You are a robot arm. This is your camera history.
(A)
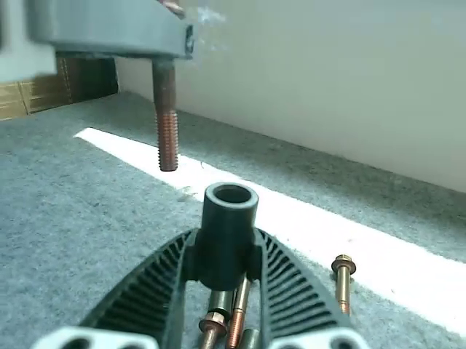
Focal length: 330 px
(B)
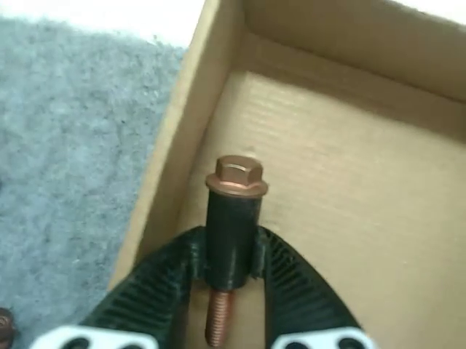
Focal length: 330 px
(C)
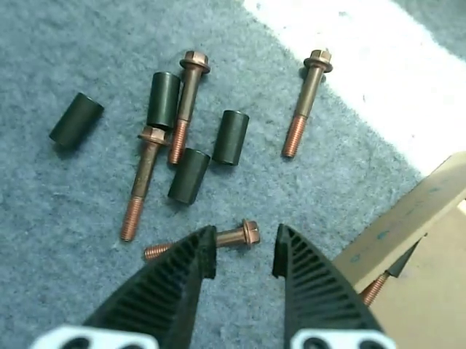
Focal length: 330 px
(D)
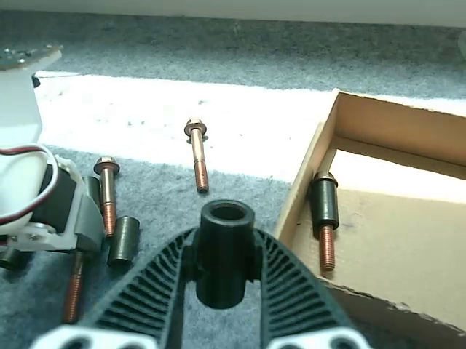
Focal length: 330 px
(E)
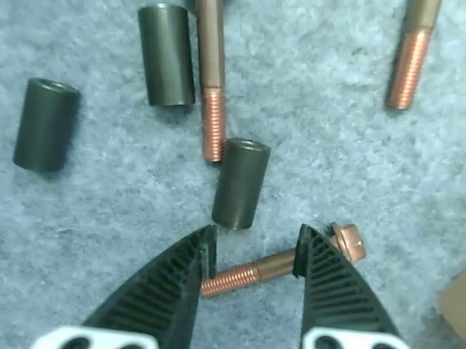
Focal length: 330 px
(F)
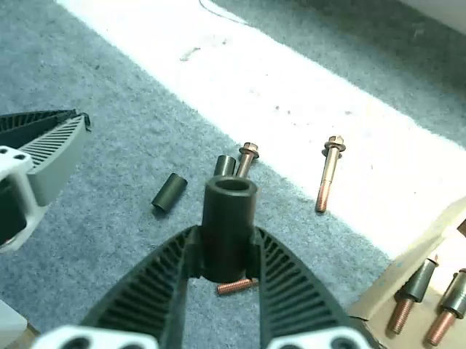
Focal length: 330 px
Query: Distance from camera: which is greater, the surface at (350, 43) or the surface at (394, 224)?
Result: The surface at (350, 43).
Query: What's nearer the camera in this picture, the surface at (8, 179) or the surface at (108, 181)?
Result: The surface at (8, 179).
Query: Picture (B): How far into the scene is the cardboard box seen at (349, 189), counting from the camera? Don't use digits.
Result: One hundred forty-five millimetres.
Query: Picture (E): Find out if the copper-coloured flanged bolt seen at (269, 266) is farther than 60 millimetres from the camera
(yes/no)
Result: Yes.
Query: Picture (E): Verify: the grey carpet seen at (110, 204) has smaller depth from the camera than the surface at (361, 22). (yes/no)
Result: No.
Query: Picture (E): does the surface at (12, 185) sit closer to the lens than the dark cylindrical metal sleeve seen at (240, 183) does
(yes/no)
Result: No.
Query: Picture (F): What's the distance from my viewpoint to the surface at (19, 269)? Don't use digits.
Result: Two hundred eighty-two millimetres.
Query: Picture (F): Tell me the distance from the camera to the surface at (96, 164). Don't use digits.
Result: Three hundred eighteen millimetres.
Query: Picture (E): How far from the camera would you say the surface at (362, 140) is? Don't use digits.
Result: One hundred thirty-four millimetres.
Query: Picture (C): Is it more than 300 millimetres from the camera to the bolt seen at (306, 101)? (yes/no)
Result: No.
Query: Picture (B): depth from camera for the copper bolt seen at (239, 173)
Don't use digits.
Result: One hundred eight millimetres.
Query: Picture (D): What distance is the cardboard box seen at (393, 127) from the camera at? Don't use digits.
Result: Two hundred sixty-five millimetres.
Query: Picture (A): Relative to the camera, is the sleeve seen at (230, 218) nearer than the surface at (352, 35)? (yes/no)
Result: Yes.
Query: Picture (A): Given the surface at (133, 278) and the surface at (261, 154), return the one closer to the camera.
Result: The surface at (133, 278).
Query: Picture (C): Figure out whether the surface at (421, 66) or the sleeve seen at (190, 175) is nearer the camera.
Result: The sleeve seen at (190, 175).
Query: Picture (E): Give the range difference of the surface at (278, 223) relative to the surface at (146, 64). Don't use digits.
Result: Twenty-six millimetres.
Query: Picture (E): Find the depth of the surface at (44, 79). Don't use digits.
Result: One hundred thirty-one millimetres.
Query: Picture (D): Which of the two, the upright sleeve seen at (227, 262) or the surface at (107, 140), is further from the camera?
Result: The surface at (107, 140).
